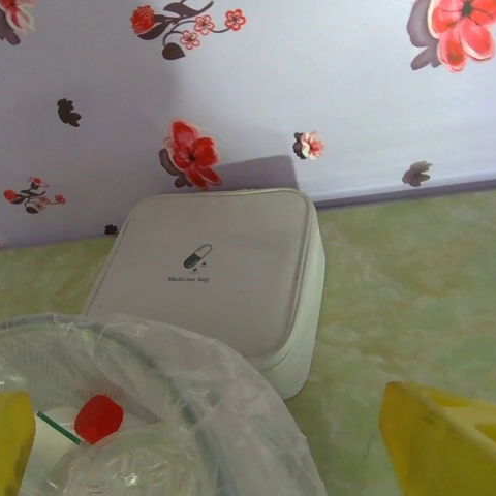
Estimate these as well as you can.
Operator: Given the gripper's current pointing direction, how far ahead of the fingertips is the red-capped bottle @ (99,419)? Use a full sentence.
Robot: Only counting the approach direction, the red-capped bottle @ (99,419) is forward of the fingertip plane by 12.6 cm.
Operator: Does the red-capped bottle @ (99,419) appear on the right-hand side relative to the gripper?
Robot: No.
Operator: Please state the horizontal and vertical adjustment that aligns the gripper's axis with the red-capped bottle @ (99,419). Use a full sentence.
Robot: Aligning the claw with the red-capped bottle @ (99,419) in the gripper's own frame takes 6.8 cm left and 14.3 cm down.
